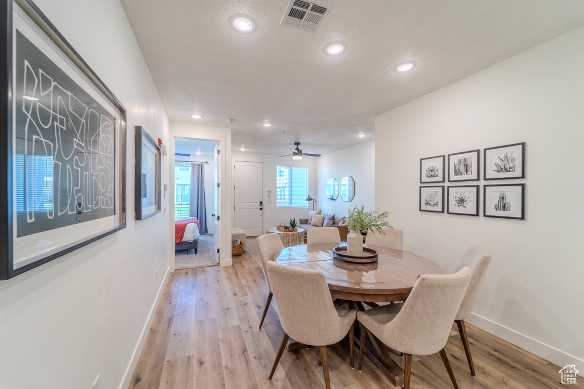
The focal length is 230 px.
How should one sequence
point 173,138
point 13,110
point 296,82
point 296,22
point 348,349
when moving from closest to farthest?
point 13,110, point 296,22, point 348,349, point 296,82, point 173,138

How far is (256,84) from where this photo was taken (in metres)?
2.54

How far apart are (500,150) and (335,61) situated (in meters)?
1.72

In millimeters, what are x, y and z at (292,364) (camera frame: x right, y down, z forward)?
(2, 1328, 1818)

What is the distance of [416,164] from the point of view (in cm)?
297

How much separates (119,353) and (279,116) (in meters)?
3.19

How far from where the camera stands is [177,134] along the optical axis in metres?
3.90

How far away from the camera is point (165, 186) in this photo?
3.37m

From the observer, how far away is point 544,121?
1896 mm

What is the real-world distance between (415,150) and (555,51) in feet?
4.48

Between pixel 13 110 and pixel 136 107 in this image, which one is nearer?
pixel 13 110

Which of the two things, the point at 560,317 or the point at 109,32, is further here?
the point at 560,317

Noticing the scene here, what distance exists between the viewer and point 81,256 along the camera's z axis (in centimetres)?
102

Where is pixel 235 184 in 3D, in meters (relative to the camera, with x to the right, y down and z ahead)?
(-1.65, -0.30, 6.88)

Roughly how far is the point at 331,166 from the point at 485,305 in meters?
5.01

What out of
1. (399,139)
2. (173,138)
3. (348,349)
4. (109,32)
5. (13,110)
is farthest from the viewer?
(173,138)

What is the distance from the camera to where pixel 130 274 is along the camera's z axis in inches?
67.5

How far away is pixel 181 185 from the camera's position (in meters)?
7.37

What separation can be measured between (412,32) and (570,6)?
94 centimetres

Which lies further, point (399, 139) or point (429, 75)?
point (399, 139)

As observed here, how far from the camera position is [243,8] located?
1524 millimetres

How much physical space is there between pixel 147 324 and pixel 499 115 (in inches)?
150

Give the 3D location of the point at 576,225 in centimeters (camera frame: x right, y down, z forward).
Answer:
(212, 23, 174)
